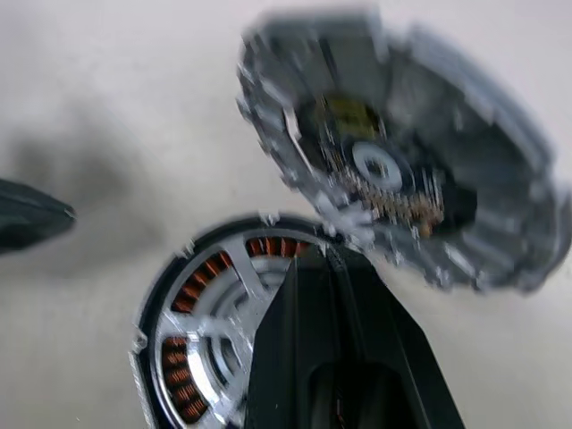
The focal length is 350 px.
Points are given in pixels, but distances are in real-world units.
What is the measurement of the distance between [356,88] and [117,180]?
14.4cm

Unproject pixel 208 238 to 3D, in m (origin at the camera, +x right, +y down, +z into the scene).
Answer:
(-0.030, 0.008, 0.140)

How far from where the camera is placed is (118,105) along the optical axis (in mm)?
204

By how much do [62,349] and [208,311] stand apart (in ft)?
0.21

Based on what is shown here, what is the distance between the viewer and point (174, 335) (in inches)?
4.92

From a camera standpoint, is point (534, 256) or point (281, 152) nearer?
point (534, 256)

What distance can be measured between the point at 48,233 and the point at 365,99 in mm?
119

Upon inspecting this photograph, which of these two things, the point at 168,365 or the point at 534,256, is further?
the point at 168,365

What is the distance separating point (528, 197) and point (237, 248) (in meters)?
0.10

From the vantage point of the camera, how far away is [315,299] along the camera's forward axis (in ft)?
0.23

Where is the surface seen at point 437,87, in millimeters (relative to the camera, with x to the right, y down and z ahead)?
(27, -23, 62)

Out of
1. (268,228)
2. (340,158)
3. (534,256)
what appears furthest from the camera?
(268,228)

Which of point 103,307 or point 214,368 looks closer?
point 214,368

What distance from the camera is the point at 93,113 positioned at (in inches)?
7.86

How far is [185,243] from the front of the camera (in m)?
0.17

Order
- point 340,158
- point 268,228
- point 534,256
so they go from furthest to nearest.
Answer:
point 268,228 → point 340,158 → point 534,256

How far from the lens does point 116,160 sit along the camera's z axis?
185mm

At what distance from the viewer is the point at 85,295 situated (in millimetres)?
150

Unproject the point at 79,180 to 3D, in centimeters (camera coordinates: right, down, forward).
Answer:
(-10.4, -1.9, 17.7)

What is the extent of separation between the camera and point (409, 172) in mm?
86

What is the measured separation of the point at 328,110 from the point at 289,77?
13 mm

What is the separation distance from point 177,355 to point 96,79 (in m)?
0.18

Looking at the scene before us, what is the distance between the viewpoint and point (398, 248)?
0.374 feet
